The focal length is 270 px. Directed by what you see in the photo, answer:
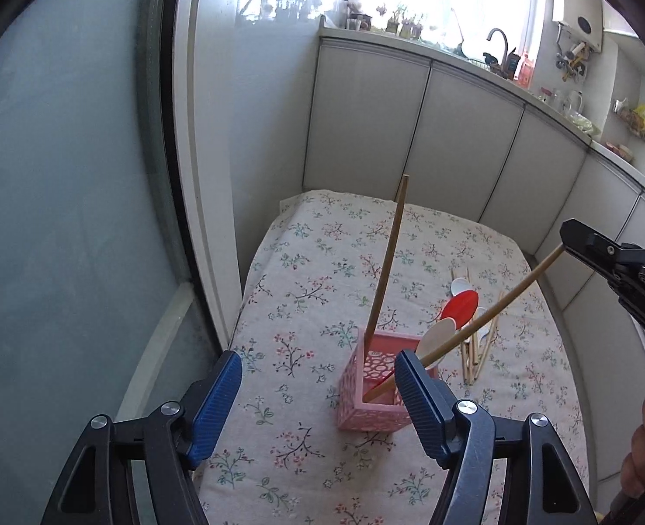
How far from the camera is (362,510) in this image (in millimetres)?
183

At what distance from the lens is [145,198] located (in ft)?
0.489

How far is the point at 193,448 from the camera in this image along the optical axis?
57mm

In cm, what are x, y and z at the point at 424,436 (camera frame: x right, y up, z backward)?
(3.4, -5.6, -7.0)

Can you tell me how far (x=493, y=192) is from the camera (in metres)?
0.959

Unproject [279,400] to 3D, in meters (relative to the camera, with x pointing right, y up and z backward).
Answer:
(-0.048, -0.151, -0.267)

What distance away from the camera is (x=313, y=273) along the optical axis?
422mm

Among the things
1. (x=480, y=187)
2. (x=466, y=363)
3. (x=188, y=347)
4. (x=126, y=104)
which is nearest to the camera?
(x=126, y=104)

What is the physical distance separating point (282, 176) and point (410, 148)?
20.00 inches

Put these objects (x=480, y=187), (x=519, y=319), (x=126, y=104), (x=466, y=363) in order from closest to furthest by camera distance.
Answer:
1. (x=126, y=104)
2. (x=466, y=363)
3. (x=519, y=319)
4. (x=480, y=187)

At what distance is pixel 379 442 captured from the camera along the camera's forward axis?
0.801ft

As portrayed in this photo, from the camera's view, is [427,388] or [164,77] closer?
[427,388]

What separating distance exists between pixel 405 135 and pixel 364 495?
1.055 m

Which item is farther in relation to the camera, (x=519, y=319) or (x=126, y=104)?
(x=519, y=319)

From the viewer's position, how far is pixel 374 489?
0.663 ft

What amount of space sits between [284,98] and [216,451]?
0.765 metres

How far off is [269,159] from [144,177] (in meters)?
0.577

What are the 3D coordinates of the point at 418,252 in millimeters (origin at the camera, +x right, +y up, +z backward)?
(189, 22, -508)

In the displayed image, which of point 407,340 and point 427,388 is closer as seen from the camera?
point 427,388

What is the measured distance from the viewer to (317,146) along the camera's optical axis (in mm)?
1022

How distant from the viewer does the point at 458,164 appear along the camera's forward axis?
0.932 metres

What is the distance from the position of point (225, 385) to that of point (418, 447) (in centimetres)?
26.9

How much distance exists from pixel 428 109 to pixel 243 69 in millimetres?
720
